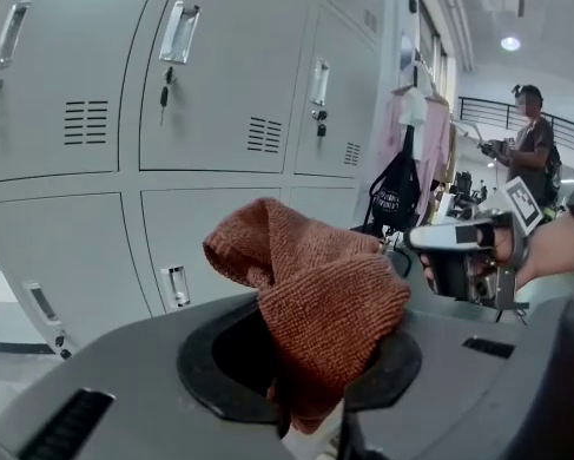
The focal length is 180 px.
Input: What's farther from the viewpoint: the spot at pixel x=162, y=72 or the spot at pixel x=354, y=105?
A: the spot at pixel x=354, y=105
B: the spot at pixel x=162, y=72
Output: A
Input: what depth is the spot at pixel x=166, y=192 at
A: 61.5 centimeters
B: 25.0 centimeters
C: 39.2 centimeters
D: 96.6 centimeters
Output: B
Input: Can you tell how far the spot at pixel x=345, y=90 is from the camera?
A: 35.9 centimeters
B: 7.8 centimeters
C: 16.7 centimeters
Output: A
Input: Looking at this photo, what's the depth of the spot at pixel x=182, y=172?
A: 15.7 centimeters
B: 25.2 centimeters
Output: B
